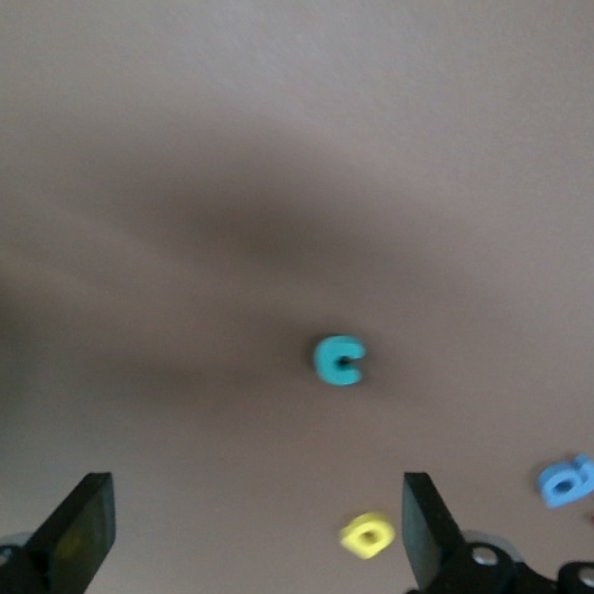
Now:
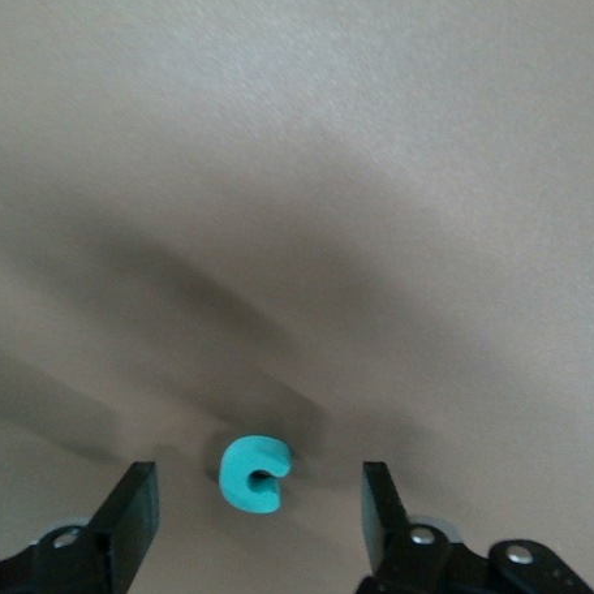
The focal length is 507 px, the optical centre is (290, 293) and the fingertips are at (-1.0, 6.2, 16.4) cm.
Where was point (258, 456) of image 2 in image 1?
[340, 348]
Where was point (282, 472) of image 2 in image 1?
[359, 355]
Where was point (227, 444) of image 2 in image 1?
[317, 342]
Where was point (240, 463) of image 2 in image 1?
[328, 353]
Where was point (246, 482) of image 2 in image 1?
[335, 365]
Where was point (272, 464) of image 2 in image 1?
[351, 351]
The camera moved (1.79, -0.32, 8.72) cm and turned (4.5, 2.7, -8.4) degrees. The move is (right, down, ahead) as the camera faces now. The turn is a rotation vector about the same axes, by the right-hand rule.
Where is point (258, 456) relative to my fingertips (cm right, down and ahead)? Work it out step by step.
Same point in image 1: (340, 348)
Lens distortion: small
Without the rotation = (340, 348) rotated by (-4.5, -2.7, 8.4) degrees = (305, 393)
Shift in y = 393 − 456 = -63 px
Pixels from centre = 393 − 293 = 100 px
Depth = (focal length × move down − pixels from centre × move ahead) / shift = (507 × (-0.32) − 100 × 8.72) / (-63) = (-162.24 − 872) / (-63) = -1034.24 / (-63) = 16.4 cm
Right of the camera = (x − centre x) × depth / focal length = (258 − 290) × 16.4 / 507 = -1.0 cm
Down from the camera = (y − centre y) × depth / focal length = (456 − 293) × 16.4 / 507 = 5.3 cm
From the fingertips = (right, down, depth) − fingertips = (-1.0, 5.3, 16.4) − (-1.0, 6.2, 16.4) = (0.0, -0.9, 0.0) cm
Between the fingers? yes
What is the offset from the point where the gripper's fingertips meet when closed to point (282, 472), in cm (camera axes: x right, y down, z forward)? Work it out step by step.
Same point in image 1: (359, 355)
Lens distortion: small
Without the rotation = (359, 355) rotated by (-4.5, -2.7, 8.4) degrees = (323, 403)
Shift in y = 403 − 472 = -69 px
Pixels from centre = 403 − 293 = 110 px
Depth = (focal length × move down − pixels from centre × move ahead) / shift = (507 × (-0.32) − 110 × 8.72) / (-69) = (-162.24 − 959.2) / (-69) = -1121.44 / (-69) = 16.3 cm
Right of the camera = (x − centre x) × depth / focal length = (282 − 290) × 16.3 / 507 = -0.3 cm
Down from the camera = (y − centre y) × depth / focal length = (472 − 293) × 16.3 / 507 = 5.8 cm
From the fingertips = (right, down, depth) − fingertips = (-0.3, 5.8, 16.3) − (-1.0, 6.2, 16.4) = (0.7, -0.4, -0.1) cm
Between the fingers? yes
